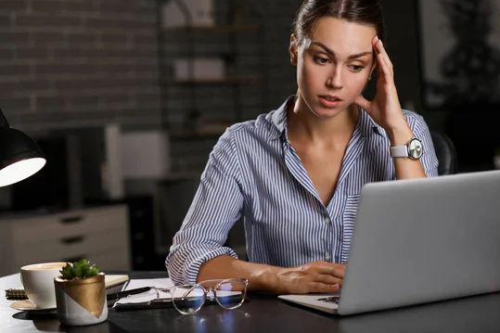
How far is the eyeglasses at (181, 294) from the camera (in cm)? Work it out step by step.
Edges: (114, 305), (246, 292)
Actual size across the view ~ 23.3 cm
Size in pixels = sqrt((246 - 114)**2 + (305 - 292)**2) = 133 px
Focal length ~ 1460 px
Depth = focal length * actual size / size in pixels = 1460 * 23.3 / 133 = 255.8 cm
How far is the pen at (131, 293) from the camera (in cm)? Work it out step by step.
Edges: (106, 297), (151, 287)
Actual size across the view ~ 8.6 cm
Size in pixels = sqrt((151 - 106)**2 + (297 - 287)**2) = 46 px
Depth = focal length * actual size / size in pixels = 1460 * 8.6 / 46 = 273.0 cm
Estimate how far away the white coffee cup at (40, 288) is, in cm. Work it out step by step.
Edges: (43, 262), (43, 309)
Actual size across the view ~ 8.3 cm
Size in pixels = 309 - 262 = 47 px
Depth = focal length * actual size / size in pixels = 1460 * 8.3 / 47 = 257.8 cm
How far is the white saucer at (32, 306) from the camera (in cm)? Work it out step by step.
Edges: (10, 304), (55, 307)
Actual size across the view ~ 8.4 cm
Size in pixels = sqrt((55 - 10)**2 + (307 - 304)**2) = 45 px
Depth = focal length * actual size / size in pixels = 1460 * 8.4 / 45 = 272.5 cm
